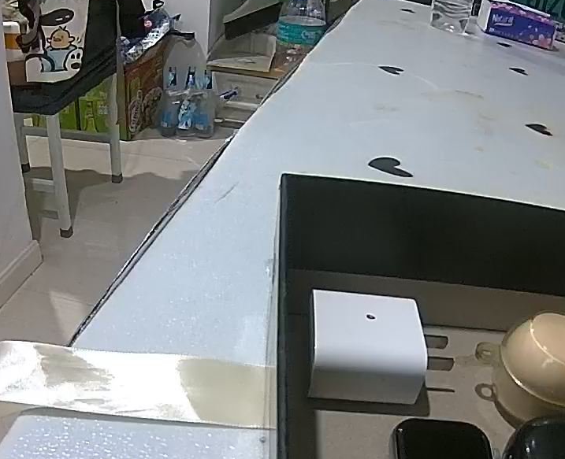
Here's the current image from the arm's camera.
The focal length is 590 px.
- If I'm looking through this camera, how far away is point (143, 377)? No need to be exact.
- 0.21 metres
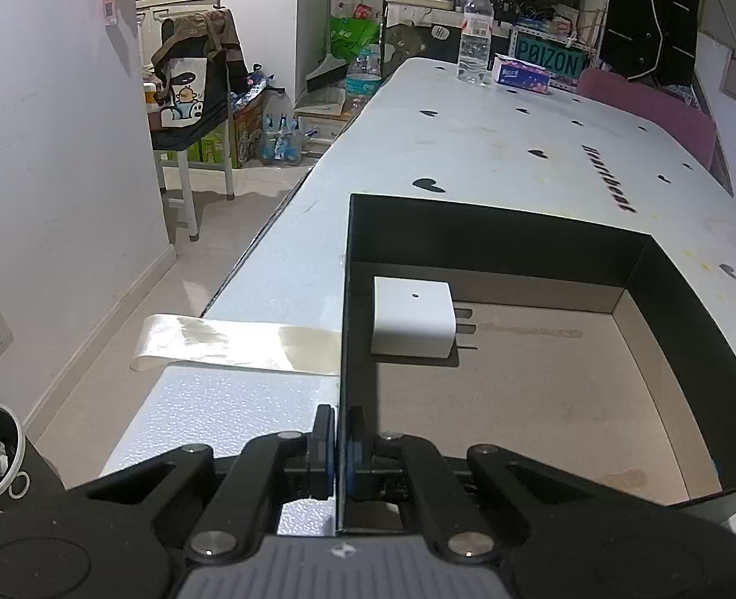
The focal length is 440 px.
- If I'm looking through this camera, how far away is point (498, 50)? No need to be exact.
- 1.67 metres
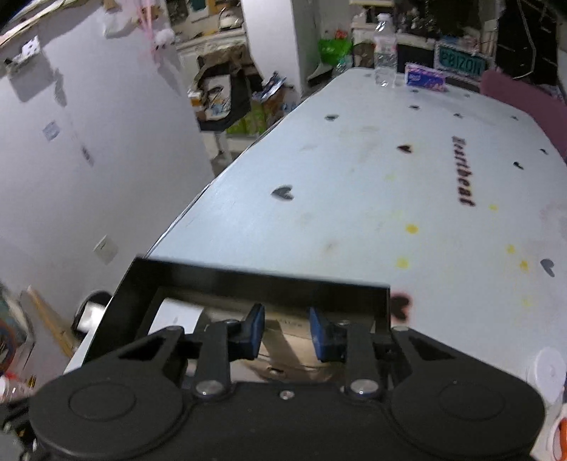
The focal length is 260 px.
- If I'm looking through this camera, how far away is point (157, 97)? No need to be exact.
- 0.89 metres
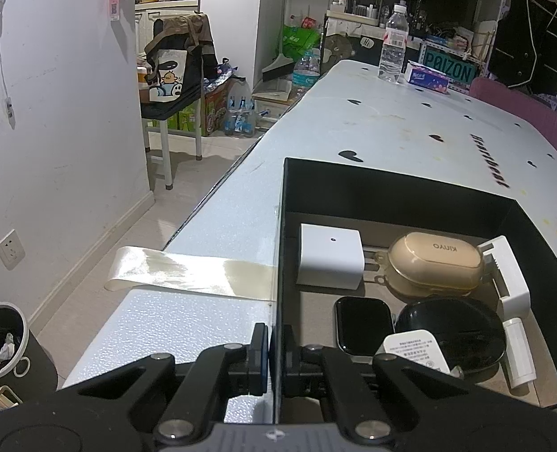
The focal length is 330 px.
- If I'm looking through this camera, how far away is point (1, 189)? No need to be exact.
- 0.67 metres
